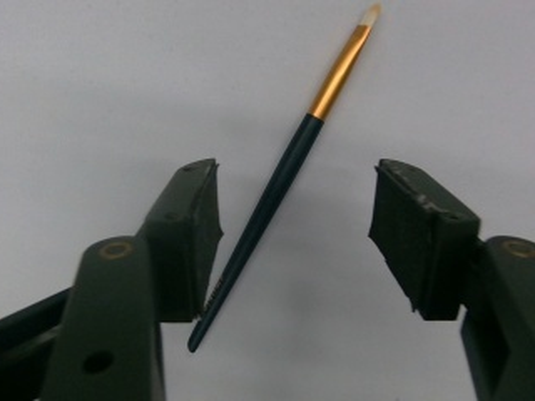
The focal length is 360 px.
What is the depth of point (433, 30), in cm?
12.5
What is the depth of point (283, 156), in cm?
13.5
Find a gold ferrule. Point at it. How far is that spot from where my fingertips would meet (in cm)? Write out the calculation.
Where the fingertips would meet: at (305, 221), depth: about 11.2 cm
Gold ferrule: at (335, 79), depth: about 12.8 cm
Forward = object depth - fingertip depth = 12.8 - 11.2 = 1.6 cm
Right of the fingertips: about 1.2 cm
Down from the fingertips: about -4.9 cm
Distance = sqrt(forward^2 + right^2 + down^2) = sqrt(1.6^2 + 1.2^2 + (-4.9)^2) = 5.3 cm
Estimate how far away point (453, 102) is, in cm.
13.0
